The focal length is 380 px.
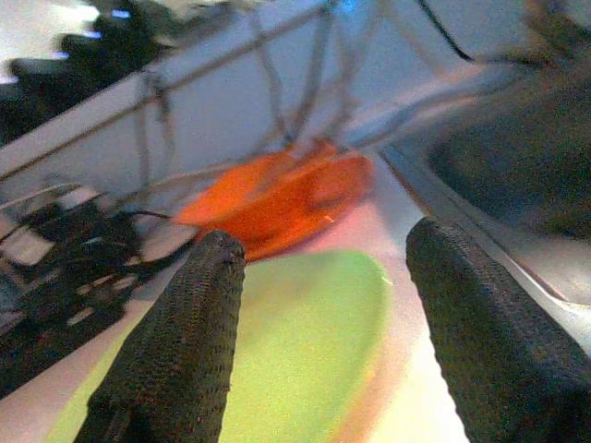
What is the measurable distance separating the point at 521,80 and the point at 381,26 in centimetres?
20.4

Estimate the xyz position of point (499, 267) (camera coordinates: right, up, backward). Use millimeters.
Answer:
(41, -8, -75)

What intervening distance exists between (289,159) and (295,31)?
180 mm

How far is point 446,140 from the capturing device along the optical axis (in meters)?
0.447

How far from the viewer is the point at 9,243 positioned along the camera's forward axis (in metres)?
0.503

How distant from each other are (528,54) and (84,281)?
2.149 feet

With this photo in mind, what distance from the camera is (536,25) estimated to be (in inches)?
19.01

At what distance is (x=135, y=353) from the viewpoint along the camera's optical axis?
0.062 meters

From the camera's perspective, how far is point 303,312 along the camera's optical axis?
24.8 cm

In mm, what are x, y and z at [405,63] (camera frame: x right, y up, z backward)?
(149, 226, -513)

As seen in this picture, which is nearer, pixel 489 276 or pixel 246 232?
pixel 489 276

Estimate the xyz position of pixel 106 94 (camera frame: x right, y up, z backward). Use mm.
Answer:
(-287, 196, -548)

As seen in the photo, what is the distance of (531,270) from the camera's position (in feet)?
0.660

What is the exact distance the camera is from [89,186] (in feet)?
1.856

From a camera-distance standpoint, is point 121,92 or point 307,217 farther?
point 121,92

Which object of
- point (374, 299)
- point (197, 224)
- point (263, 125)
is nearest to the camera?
point (374, 299)

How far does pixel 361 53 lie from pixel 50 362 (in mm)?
521

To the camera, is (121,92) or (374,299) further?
(121,92)

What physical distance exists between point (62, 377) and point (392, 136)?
19.25 inches

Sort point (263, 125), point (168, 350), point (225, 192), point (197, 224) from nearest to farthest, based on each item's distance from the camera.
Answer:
1. point (168, 350)
2. point (197, 224)
3. point (225, 192)
4. point (263, 125)

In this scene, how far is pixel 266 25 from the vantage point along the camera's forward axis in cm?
49.1

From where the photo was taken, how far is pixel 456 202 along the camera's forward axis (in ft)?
1.024

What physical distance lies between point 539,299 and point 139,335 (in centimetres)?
18.8
